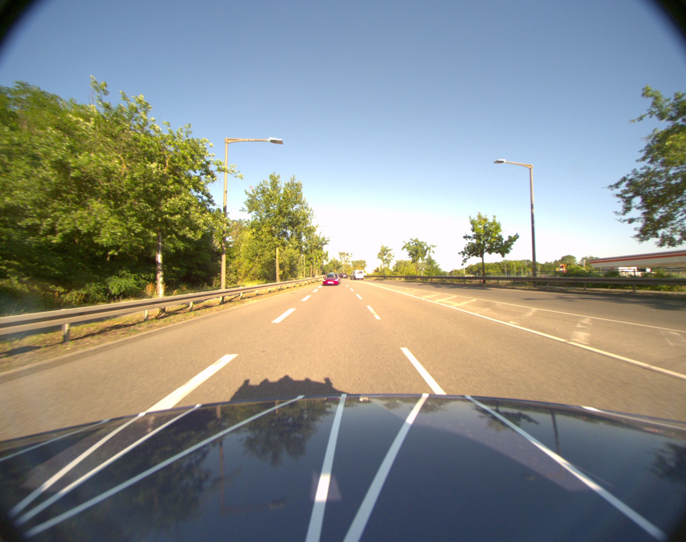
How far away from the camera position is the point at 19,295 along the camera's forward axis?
8.87m

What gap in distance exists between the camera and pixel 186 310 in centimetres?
1054

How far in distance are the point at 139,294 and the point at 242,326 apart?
1111 cm

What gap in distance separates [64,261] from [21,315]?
151 inches

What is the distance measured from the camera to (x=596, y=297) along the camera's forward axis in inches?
477

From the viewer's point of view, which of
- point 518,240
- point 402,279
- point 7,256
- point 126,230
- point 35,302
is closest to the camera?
point 126,230

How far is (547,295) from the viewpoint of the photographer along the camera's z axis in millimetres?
13686

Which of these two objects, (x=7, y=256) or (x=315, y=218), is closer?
(x=7, y=256)

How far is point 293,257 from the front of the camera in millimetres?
40426

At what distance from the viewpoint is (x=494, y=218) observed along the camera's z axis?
2086 cm

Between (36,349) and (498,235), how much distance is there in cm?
2495

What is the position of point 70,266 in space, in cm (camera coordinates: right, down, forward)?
(-1263, -32, 1113)

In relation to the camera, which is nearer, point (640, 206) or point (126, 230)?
point (126, 230)

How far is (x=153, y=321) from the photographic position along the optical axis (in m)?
7.91

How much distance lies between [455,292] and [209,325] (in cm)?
1544

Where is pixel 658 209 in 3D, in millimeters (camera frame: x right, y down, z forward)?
(14016, -2853, 10749)

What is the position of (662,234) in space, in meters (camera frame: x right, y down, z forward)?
(14.63, -1.81, 11.07)

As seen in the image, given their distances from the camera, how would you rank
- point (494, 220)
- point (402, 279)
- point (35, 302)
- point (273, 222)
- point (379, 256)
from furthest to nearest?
point (379, 256)
point (402, 279)
point (494, 220)
point (273, 222)
point (35, 302)

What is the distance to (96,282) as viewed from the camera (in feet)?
37.5

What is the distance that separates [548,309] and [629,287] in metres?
9.70

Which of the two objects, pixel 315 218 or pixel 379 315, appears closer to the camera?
pixel 379 315

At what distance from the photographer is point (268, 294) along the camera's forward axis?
17.1 metres

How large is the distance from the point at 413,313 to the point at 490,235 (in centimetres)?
1612
